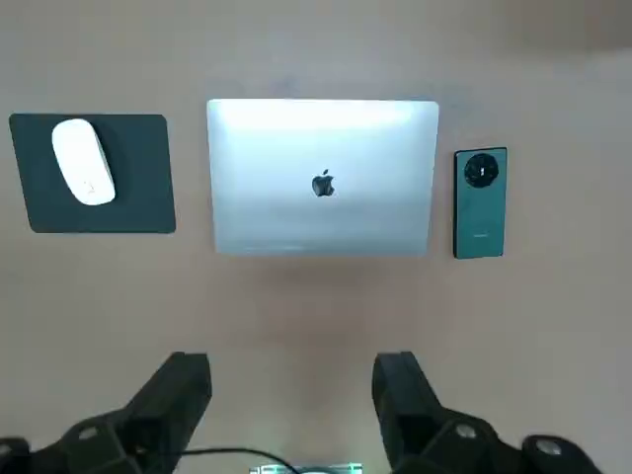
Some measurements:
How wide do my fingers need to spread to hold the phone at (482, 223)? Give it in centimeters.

7.5cm

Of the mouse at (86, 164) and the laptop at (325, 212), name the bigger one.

the laptop

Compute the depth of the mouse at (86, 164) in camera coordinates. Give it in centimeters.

50.1cm

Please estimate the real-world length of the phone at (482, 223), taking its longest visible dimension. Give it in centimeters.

15.6cm

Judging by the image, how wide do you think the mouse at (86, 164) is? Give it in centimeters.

6.1cm

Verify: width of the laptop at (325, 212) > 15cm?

yes

